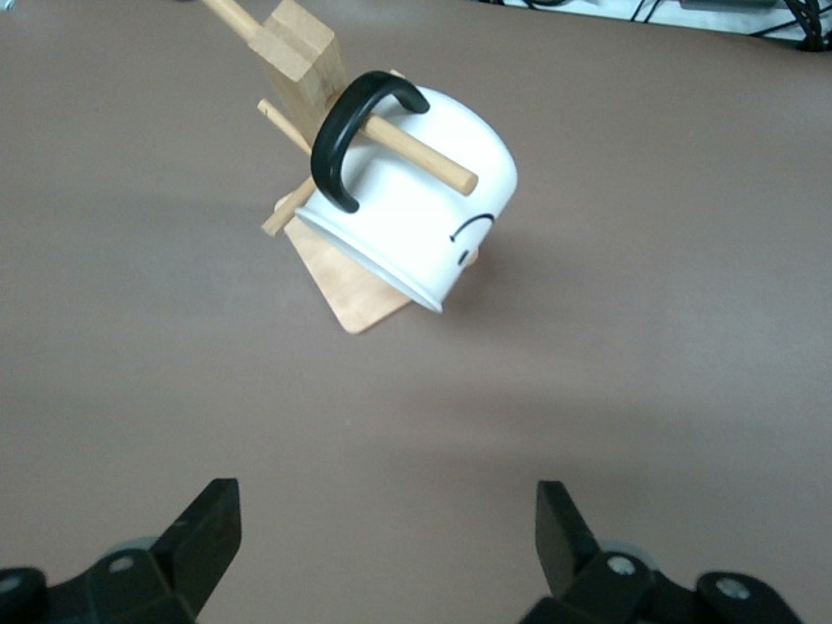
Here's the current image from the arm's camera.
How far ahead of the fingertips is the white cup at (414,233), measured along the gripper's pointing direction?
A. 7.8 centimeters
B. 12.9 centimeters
A
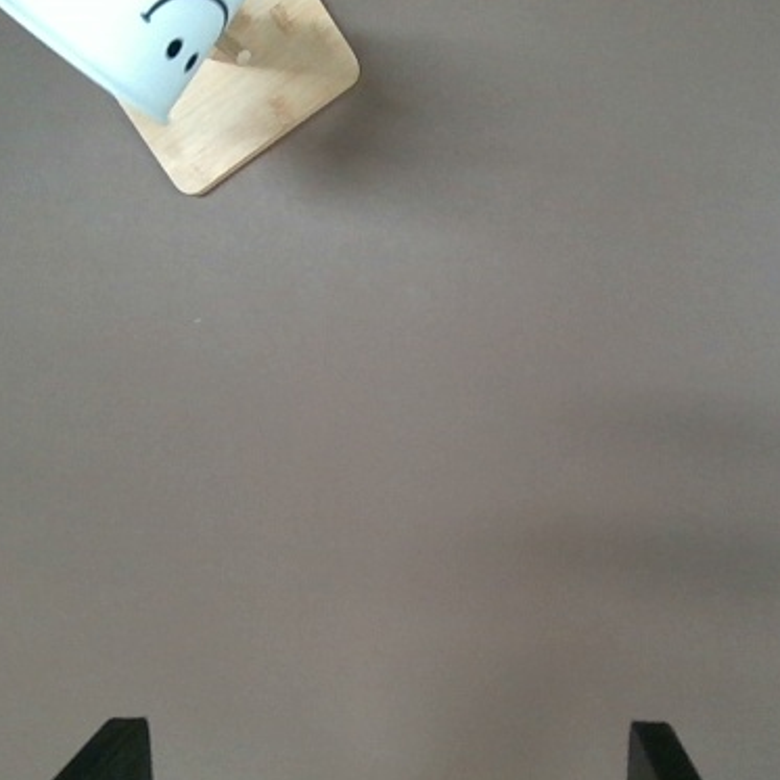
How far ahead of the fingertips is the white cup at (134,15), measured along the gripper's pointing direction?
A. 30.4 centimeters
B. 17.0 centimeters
B
